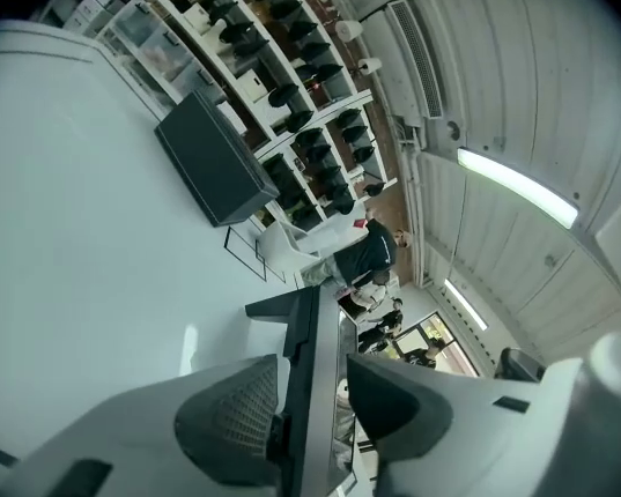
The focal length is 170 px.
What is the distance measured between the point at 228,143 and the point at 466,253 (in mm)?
3777

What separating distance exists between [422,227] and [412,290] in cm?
236.6

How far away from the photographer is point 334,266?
1.95m

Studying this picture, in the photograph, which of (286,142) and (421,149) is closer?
(286,142)

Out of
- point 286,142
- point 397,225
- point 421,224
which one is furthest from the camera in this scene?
point 397,225

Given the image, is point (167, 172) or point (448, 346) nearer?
point (167, 172)

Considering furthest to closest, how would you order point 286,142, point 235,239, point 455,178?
point 455,178 > point 286,142 > point 235,239

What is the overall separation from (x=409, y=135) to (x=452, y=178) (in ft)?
2.94

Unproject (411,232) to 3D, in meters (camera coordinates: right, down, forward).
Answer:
(2.205, -0.379, 3.535)

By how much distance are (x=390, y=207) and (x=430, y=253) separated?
1.73 metres

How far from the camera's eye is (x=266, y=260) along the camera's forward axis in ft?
1.16

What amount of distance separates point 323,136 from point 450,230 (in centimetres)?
285.1

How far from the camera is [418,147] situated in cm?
209.9

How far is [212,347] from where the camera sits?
128 millimetres

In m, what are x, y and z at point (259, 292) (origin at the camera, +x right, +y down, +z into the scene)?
(-0.079, 0.068, 0.256)

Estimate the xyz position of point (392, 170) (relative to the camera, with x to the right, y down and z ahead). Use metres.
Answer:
(1.389, -1.360, 2.735)

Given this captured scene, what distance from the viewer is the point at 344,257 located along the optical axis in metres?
1.95

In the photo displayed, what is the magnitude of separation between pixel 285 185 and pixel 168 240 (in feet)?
6.08

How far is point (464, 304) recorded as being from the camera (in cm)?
260.6

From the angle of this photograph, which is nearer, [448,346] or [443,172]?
[443,172]

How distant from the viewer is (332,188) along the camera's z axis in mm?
1921

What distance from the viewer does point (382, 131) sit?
7.566 feet

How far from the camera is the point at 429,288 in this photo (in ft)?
14.10
